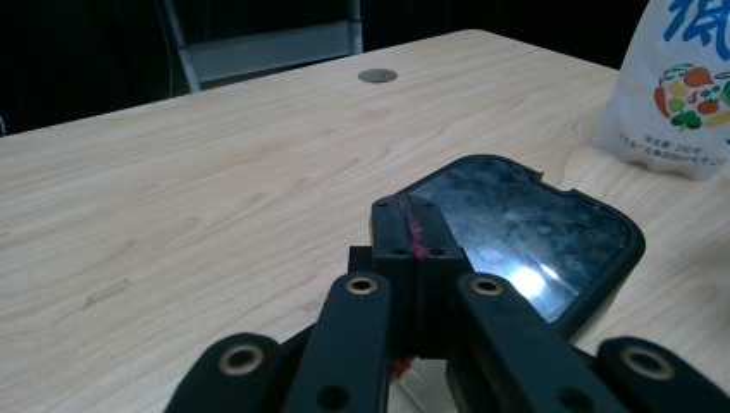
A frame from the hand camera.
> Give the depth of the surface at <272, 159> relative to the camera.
approximately 32.3 centimeters
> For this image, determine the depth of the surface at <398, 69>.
approximately 48.1 centimeters
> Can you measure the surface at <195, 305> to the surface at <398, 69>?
approximately 38.4 centimeters
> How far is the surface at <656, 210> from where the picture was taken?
approximately 25.8 centimeters
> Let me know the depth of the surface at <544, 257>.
approximately 11.7 centimeters
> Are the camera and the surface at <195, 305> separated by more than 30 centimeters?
no
